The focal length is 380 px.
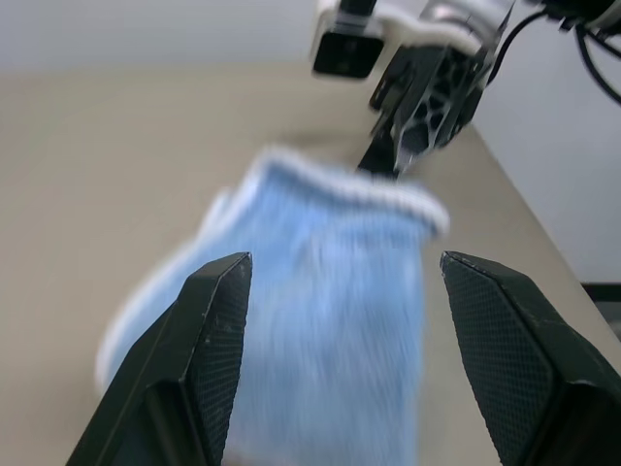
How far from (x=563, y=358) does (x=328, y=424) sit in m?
0.104

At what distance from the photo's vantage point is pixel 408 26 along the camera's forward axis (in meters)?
0.233

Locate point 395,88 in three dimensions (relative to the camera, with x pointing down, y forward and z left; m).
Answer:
(-0.091, 0.238, -0.053)

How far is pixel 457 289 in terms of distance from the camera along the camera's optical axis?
96mm

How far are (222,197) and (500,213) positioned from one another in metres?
0.186

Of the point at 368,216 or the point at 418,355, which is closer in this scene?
the point at 418,355

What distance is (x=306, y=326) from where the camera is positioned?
0.573ft

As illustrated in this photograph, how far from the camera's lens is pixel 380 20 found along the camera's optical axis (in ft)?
0.786

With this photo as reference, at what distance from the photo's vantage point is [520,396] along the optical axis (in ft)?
0.218

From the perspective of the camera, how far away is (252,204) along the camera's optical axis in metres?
0.249

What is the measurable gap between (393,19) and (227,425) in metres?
0.246

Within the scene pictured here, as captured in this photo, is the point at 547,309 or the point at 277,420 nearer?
the point at 547,309

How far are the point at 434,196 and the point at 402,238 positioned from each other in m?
0.054

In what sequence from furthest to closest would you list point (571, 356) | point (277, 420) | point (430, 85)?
1. point (430, 85)
2. point (277, 420)
3. point (571, 356)

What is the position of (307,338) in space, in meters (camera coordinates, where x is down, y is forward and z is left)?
(0.046, 0.170, 0.002)

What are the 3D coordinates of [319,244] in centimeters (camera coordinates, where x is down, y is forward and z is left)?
(0.6, 22.2, -0.5)

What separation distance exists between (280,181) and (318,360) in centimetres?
14.2

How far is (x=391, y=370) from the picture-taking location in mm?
157

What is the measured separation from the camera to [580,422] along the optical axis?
0.059 meters

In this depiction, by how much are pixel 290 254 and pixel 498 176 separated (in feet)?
0.569

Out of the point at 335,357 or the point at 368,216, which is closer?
the point at 335,357

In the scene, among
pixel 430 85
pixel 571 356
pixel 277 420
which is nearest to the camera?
pixel 571 356

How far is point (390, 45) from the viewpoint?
246mm
